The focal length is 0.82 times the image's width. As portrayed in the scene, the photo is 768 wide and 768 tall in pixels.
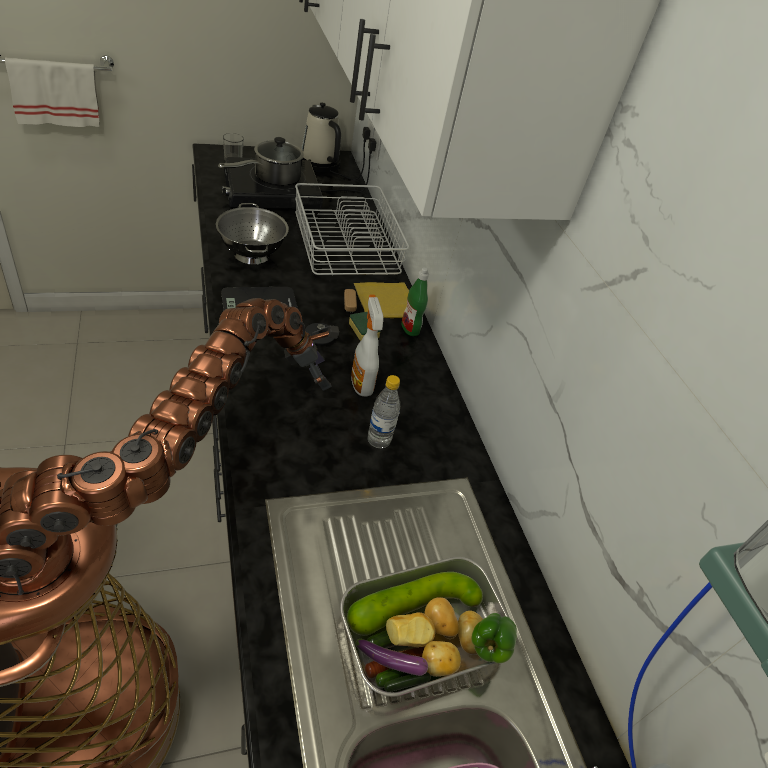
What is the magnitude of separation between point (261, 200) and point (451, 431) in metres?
1.183

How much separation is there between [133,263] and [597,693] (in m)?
2.601

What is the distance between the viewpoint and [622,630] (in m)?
1.171

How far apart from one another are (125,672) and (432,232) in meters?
1.536

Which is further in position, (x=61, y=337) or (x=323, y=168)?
(x=61, y=337)

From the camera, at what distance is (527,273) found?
142.4 cm

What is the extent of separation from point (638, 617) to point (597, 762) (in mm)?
291

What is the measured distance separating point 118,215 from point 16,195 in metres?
0.388

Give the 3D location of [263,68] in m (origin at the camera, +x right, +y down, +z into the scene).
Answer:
(-0.472, -1.235, 2.498)

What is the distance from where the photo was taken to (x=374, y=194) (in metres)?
2.521

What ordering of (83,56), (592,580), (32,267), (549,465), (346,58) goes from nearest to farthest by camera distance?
1. (592,580)
2. (549,465)
3. (346,58)
4. (83,56)
5. (32,267)

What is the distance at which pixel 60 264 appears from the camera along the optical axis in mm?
2873

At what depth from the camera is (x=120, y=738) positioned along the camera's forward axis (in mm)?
1514

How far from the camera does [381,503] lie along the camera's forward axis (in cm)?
150.3

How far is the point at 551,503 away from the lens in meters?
1.382

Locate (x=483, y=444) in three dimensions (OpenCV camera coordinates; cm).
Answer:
(26.4, 16.0, 169.1)

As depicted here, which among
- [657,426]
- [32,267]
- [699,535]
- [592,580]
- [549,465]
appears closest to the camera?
[699,535]

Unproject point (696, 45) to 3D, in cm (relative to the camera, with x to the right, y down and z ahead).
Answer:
(45.4, -49.2, 92.7)

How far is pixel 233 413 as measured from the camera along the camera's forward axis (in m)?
1.626

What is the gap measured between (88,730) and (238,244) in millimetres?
1351

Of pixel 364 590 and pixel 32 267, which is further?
pixel 32 267

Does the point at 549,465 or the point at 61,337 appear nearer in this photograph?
the point at 549,465

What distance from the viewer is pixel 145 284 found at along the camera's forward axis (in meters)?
3.052
